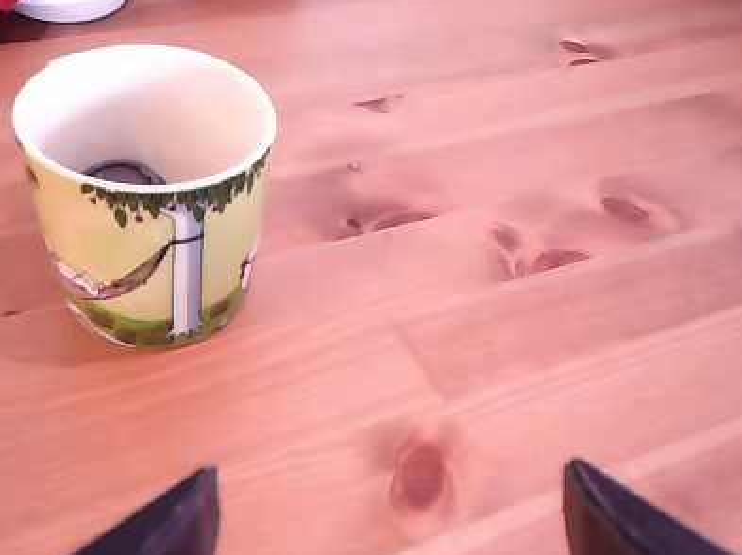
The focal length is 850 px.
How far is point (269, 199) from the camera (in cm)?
38.3
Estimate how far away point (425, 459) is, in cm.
29.6
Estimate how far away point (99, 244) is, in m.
0.271
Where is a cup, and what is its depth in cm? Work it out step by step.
Location: (144, 138)
Edges: (143, 46), (143, 346)
Span in the image = 346 − 46 = 300 px
Physical span ≈ 10.8 cm
Distance = focal length × physical span ÷ span in the image = 850 × 10.8 ÷ 300 = 30.6 cm
